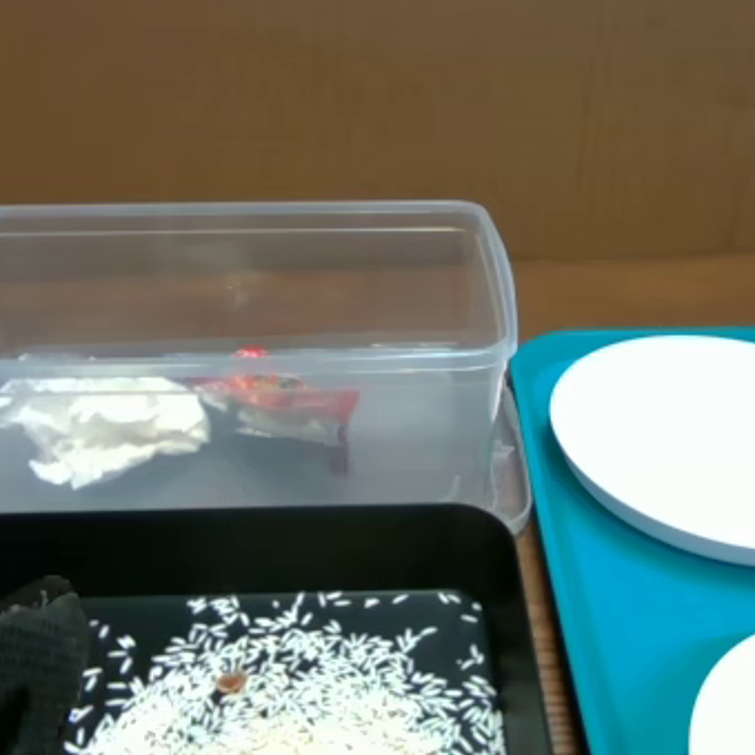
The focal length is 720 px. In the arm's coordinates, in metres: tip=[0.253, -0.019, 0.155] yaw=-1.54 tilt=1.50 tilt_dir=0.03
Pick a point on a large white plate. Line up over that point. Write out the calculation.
Large white plate: at (733, 447)
Going straight down, the gripper lands: below the image
Error right in the image ≈ 0.163 m
Error up in the image ≈ 0.244 m
Image right, in the arm's axes = (cos(yaw), sin(yaw)) = (cos(-1.54), sin(-1.54)) = (0.031, -1.000)
Image up, in the arm's axes = (-sin(yaw), cos(yaw)) = (1.000, 0.031)
Move = error right × image right + error up × image up = 0.163 × (0.031, -1.000) + 0.244 × (1.000, 0.031) = (0.249, -0.155) m
Target = tip + move = (0.253, -0.019) + (0.249, -0.155) = (0.502, -0.174) m
Distance to move = √(0.249² + (-0.155)²) = 0.293 m
Lined up to begin with (within 0.02 m)? 0.293 ≥ 0.02, so no
